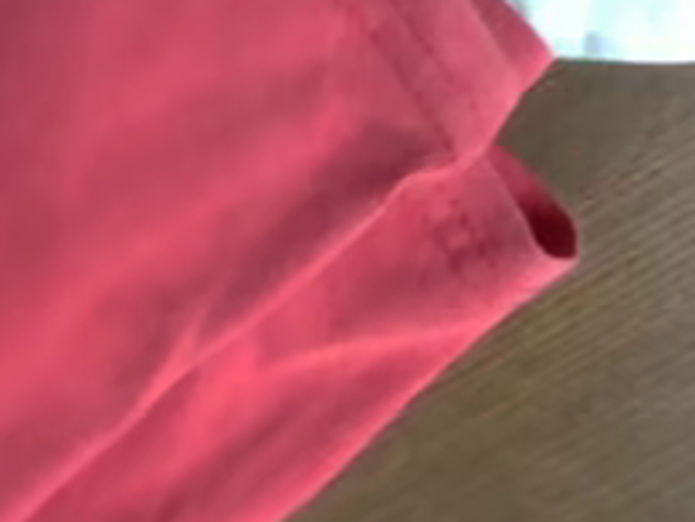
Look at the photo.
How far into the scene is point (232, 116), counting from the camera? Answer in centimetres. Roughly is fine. about 18cm
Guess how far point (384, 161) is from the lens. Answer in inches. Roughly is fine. about 7in
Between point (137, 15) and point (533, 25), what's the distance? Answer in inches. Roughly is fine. about 3in
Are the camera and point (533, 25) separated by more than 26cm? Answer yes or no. no
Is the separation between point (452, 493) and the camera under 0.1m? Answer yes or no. no
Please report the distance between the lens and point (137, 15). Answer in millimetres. about 180mm
